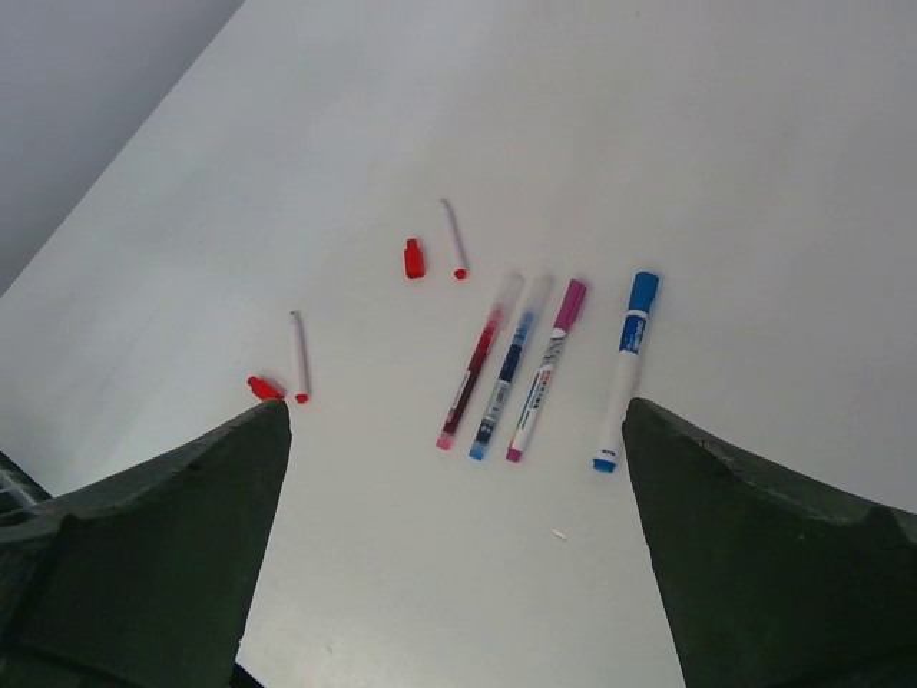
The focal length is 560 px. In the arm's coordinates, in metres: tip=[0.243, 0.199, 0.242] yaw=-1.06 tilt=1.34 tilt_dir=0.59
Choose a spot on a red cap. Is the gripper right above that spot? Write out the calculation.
Red cap: at (416, 271)
Where the gripper would land: (565, 518)
Gap right in the picture ≈ -0.106 m
Gap up in the picture ≈ 0.197 m
Picture right, in the arm's axes = (cos(yaw), sin(yaw)) = (cos(-1.06), sin(-1.06)) = (0.489, -0.872)
Picture up, in the arm's axes = (-sin(yaw), cos(yaw)) = (0.872, 0.489)
Move = gap right * picture right + gap up * picture up = -0.106 * (0.489, -0.872) + 0.197 * (0.872, 0.489) = (0.120, 0.189) m
Target = tip + move = (0.243, 0.199) + (0.120, 0.189) = (0.363, 0.388) m
Length of the move = sqrt(0.120^2 + 0.189^2) = 0.224 m
Lined up (within 0.02 m)? 0.224 >= 0.02, so no
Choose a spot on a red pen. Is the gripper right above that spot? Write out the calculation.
Red pen: at (497, 316)
Where the gripper would land: (565, 518)
Gap right in the picture ≈ -0.040 m
Gap up in the picture ≈ 0.149 m
Picture right, in the arm's axes = (cos(yaw), sin(yaw)) = (cos(-1.06), sin(-1.06)) = (0.489, -0.872)
Picture up, in the arm's axes = (-sin(yaw), cos(yaw)) = (0.872, 0.489)
Move = gap right * picture right + gap up * picture up = -0.040 * (0.489, -0.872) + 0.149 * (0.872, 0.489) = (0.110, 0.108) m
Target = tip + move = (0.243, 0.199) + (0.110, 0.108) = (0.353, 0.307) m
Length of the move = sqrt(0.110^2 + 0.108^2) = 0.154 m
Lined up (within 0.02 m)? 0.154 >= 0.02, so no
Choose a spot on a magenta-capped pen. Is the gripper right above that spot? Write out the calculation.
Magenta-capped pen: at (575, 297)
Where the gripper would land: (565, 518)
Gap right in the picture ≈ 0.018 m
Gap up in the picture ≈ 0.153 m
Picture right, in the arm's axes = (cos(yaw), sin(yaw)) = (cos(-1.06), sin(-1.06)) = (0.489, -0.872)
Picture up, in the arm's axes = (-sin(yaw), cos(yaw)) = (0.872, 0.489)
Move = gap right * picture right + gap up * picture up = 0.018 * (0.489, -0.872) + 0.153 * (0.872, 0.489) = (0.142, 0.059) m
Target = tip + move = (0.243, 0.199) + (0.142, 0.059) = (0.385, 0.258) m
Length of the move = sqrt(0.142^2 + 0.059^2) = 0.154 m
Lined up (within 0.02 m)? 0.154 >= 0.02, so no
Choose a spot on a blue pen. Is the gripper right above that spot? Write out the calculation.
Blue pen: at (542, 285)
Where the gripper would land: (565, 518)
Gap right in the picture ≈ -0.005 m
Gap up in the picture ≈ 0.170 m
Picture right, in the arm's axes = (cos(yaw), sin(yaw)) = (cos(-1.06), sin(-1.06)) = (0.489, -0.872)
Picture up, in the arm's axes = (-sin(yaw), cos(yaw)) = (0.872, 0.489)
Move = gap right * picture right + gap up * picture up = -0.005 * (0.489, -0.872) + 0.170 * (0.872, 0.489) = (0.146, 0.087) m
Target = tip + move = (0.243, 0.199) + (0.146, 0.087) = (0.389, 0.286) m
Length of the move = sqrt(0.146^2 + 0.087^2) = 0.170 m
Lined up (within 0.02 m)? 0.170 >= 0.02, so no
